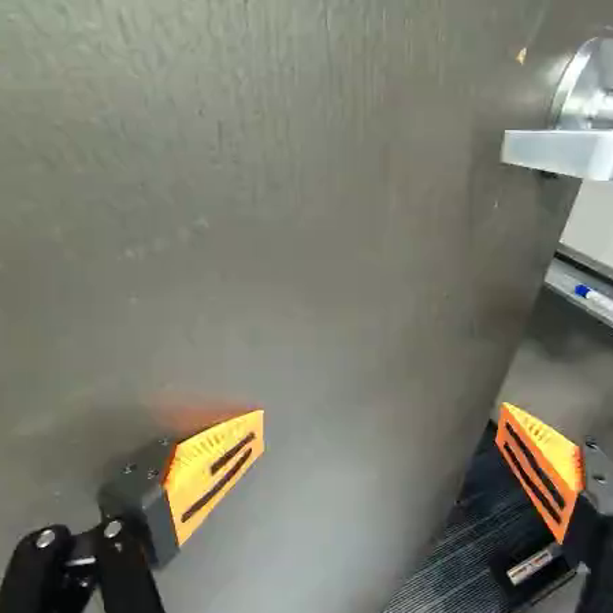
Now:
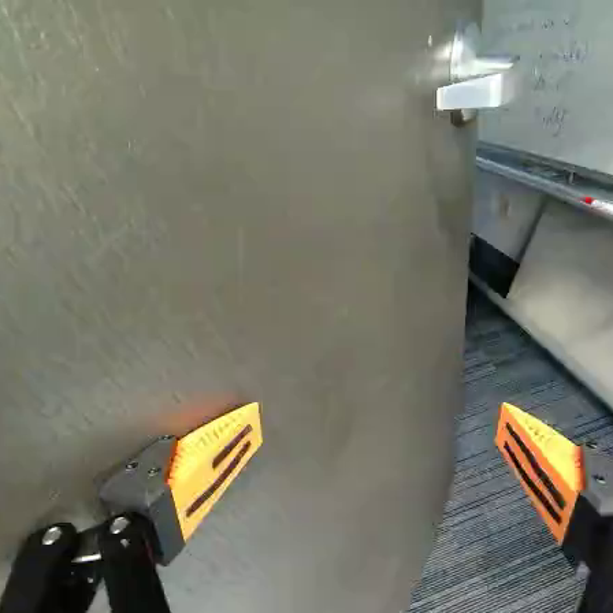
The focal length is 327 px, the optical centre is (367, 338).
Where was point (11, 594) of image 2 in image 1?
on the gripper
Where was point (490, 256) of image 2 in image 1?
hidden
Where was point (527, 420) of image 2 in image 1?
on the gripper
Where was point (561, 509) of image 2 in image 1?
on the gripper
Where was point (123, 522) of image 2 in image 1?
on the gripper
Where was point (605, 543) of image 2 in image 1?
on the gripper
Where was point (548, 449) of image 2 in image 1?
on the gripper
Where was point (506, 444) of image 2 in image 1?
on the gripper
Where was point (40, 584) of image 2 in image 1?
on the gripper
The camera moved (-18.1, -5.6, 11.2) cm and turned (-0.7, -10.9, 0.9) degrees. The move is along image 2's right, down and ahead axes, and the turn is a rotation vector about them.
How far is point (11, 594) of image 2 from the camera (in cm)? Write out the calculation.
Same point in image 1: it moves with the camera, so can't triangulate
Depth ≈ 8.2 cm
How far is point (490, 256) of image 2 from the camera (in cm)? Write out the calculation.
Same point in image 1: hidden, so can't triangulate
Depth ≈ 191.7 cm
